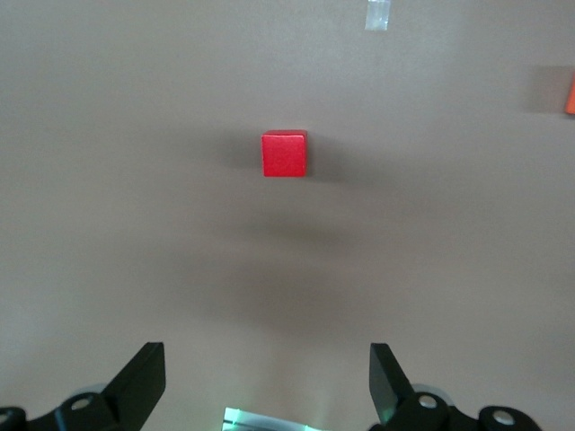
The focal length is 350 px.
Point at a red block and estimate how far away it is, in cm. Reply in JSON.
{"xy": [284, 147], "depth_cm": 39.7}
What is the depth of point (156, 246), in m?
0.51
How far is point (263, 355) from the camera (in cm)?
56.1
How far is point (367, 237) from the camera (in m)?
0.47
